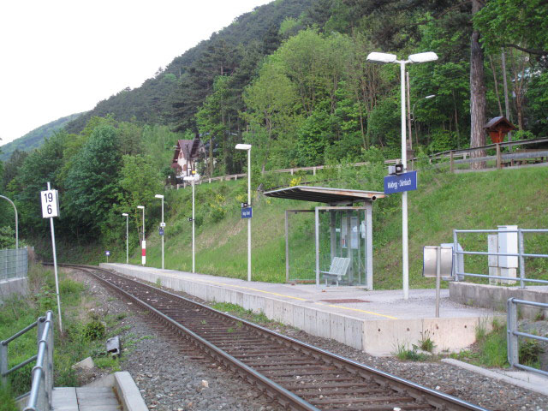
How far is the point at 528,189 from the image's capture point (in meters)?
20.9

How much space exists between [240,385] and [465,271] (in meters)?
11.9

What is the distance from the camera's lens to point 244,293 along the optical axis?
17500 mm

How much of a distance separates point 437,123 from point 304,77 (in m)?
17.7

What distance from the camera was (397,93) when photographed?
5050cm

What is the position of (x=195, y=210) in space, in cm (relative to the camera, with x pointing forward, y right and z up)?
(5859, -800, -48)

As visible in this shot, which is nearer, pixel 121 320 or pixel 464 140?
pixel 121 320

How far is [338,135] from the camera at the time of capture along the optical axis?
55906 millimetres

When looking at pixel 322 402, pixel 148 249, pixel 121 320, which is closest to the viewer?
pixel 322 402

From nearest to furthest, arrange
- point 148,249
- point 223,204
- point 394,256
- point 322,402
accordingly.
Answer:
point 322,402 < point 394,256 < point 223,204 < point 148,249

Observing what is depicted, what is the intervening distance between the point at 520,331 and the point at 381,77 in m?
44.8

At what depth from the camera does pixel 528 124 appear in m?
46.9

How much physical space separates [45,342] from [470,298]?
970cm

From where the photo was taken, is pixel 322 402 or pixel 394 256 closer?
pixel 322 402

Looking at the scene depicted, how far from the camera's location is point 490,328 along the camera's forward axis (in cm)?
1035

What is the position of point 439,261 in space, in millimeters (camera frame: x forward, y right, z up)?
(10039, 2900, -982)

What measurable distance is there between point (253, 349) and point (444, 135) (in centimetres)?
3970

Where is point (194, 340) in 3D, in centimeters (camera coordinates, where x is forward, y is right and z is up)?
(1206, -167, -284)

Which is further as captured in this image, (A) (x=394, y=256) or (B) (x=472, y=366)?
(A) (x=394, y=256)

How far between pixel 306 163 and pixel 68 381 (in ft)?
159

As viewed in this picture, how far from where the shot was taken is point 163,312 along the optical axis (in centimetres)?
1789

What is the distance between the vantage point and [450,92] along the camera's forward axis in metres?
43.3

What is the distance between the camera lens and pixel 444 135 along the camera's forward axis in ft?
154
